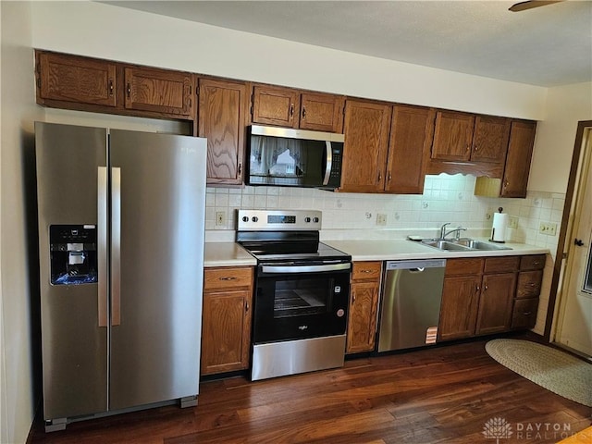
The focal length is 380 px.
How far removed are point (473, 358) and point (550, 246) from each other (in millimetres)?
1420

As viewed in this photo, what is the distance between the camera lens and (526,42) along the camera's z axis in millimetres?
2535

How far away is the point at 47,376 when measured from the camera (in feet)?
6.87

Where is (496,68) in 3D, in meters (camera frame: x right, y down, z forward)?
(1.68, -1.28, 3.21)

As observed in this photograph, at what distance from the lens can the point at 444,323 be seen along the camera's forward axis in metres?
3.41

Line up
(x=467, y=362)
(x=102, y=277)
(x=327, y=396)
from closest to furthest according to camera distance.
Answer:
(x=102, y=277) → (x=327, y=396) → (x=467, y=362)

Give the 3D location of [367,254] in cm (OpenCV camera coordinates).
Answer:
(56, 26, 301)

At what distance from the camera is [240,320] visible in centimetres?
267

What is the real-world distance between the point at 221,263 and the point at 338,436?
50.0 inches

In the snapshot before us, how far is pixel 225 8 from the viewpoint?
2301 millimetres

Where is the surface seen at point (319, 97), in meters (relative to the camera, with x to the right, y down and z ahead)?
(0.18, -0.96, 2.96)

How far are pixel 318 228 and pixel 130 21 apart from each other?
2.08 metres

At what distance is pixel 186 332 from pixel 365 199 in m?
2.04

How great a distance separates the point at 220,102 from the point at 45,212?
4.33ft

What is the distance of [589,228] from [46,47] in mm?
4457

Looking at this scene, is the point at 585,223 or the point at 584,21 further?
the point at 585,223

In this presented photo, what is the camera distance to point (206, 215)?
3076 mm

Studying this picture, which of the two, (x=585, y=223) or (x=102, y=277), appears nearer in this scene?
(x=102, y=277)

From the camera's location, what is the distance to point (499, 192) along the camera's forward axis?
12.6 feet

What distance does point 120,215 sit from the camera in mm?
2076

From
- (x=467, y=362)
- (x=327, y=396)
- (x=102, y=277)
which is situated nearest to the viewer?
(x=102, y=277)

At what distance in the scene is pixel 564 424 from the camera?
8.14 ft

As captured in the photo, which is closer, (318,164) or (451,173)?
(318,164)
